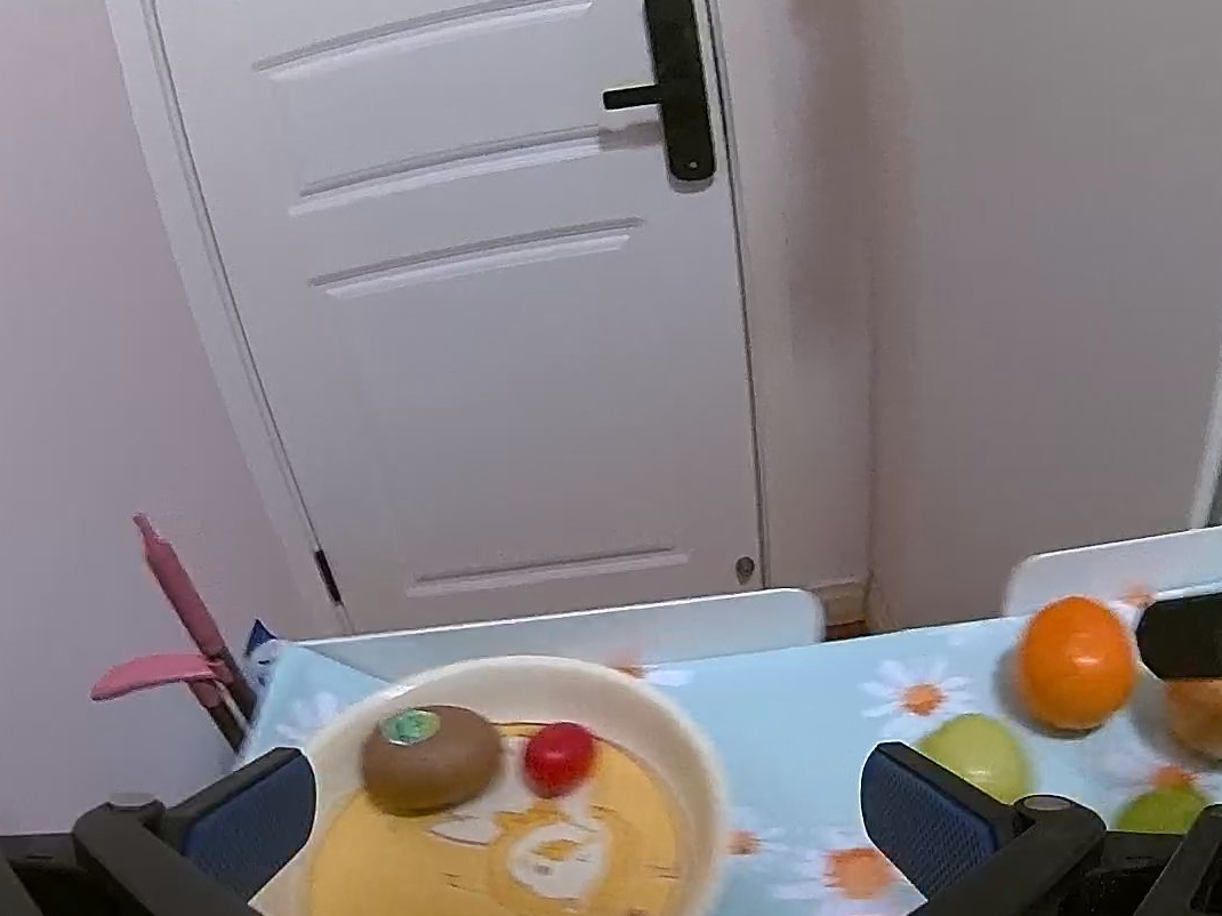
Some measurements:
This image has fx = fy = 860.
Query: For the pink handle to have a larger x coordinate than the brown kiwi, which way must the x-axis increase across the image: right or left?
Result: Left
Query: Leaving out the nearer of the pink handle and the brown kiwi to the camera, is the brown kiwi the one left?
Result: No
Query: Trimming a strip off just one side edge, which side, right or left, would you crop to cut out the brown kiwi but keep the pink handle?
Result: Right
Query: Rotating the picture 90 degrees counterclockwise, which would sit farther right, the brown kiwi or the pink handle?
Result: The brown kiwi
